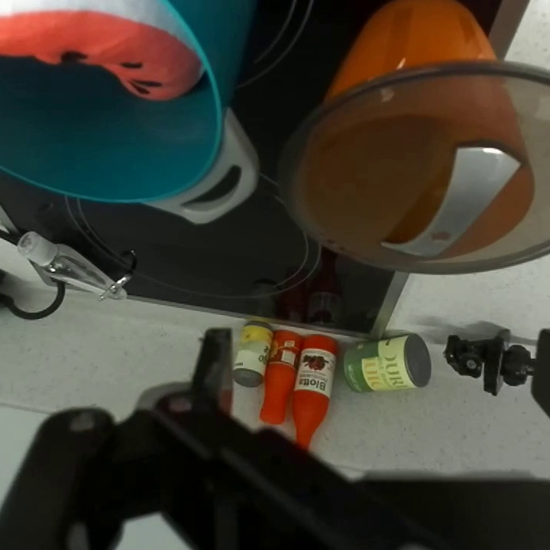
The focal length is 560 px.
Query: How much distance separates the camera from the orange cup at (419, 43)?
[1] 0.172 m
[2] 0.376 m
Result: [1] 0.172 m
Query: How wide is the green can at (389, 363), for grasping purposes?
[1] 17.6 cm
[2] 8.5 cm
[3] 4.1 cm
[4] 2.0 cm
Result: [3] 4.1 cm
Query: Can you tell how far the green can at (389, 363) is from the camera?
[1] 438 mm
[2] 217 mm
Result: [1] 438 mm
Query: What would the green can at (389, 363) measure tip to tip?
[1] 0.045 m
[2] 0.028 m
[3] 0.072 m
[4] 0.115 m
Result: [3] 0.072 m
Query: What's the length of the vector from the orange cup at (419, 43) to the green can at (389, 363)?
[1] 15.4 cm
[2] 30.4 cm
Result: [2] 30.4 cm
